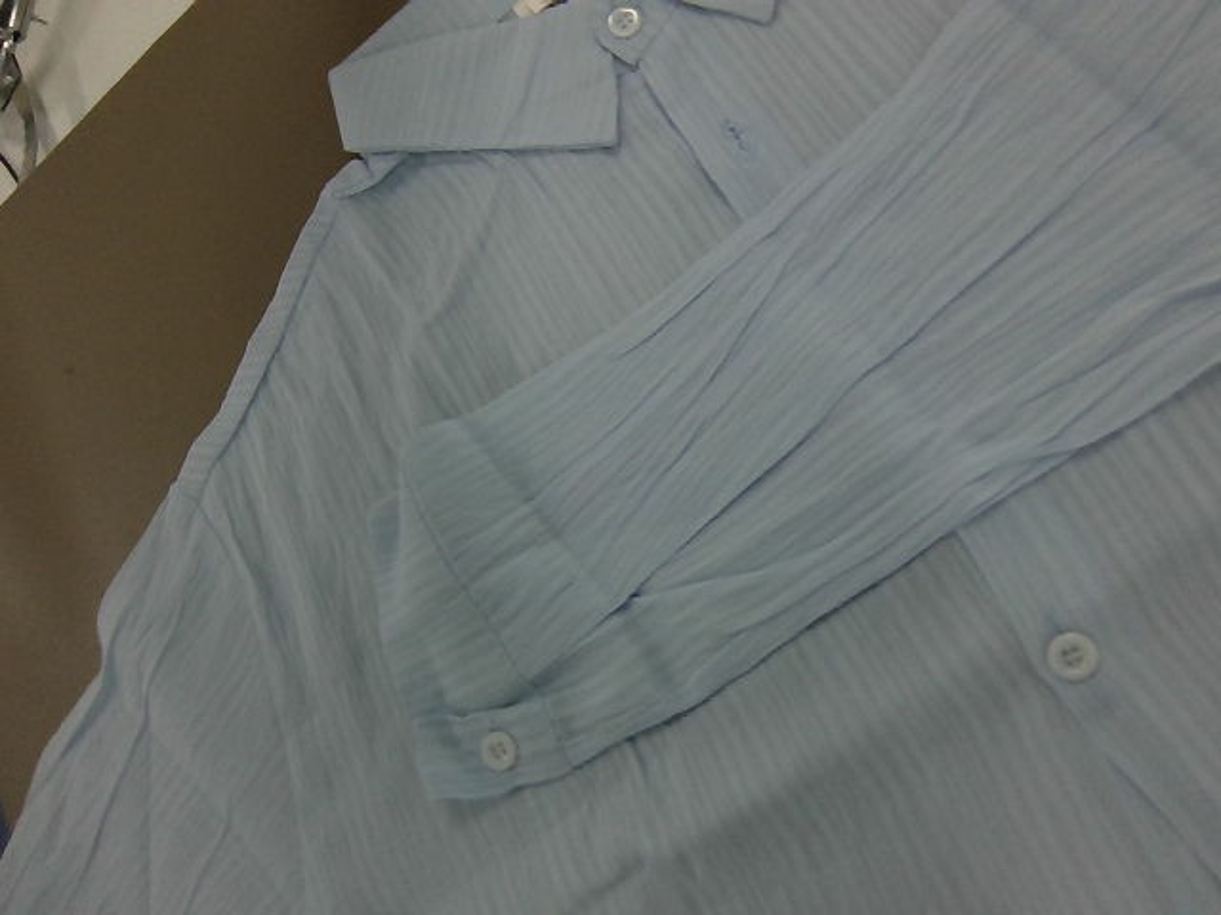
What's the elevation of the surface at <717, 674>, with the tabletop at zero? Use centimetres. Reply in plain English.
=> Its height is 0.0 centimeters.
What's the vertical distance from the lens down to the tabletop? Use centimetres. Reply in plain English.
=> It's 26.9 centimeters up.
